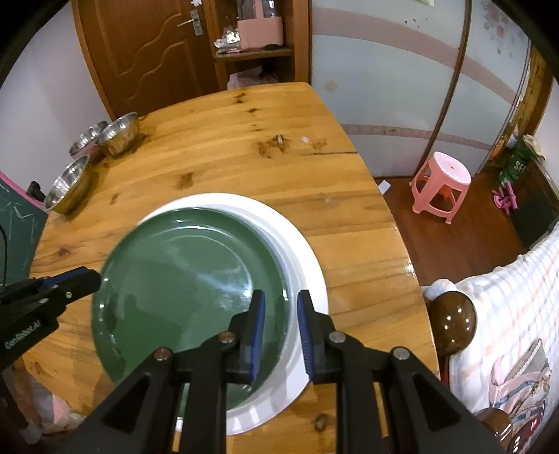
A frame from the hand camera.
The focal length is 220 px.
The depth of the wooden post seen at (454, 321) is 23.2 cm.
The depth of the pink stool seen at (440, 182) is 81.1 cm.
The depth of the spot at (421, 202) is 95.7 cm.
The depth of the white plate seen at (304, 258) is 17.3 cm.
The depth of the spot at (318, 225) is 21.1 cm.
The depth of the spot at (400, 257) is 18.7 cm.
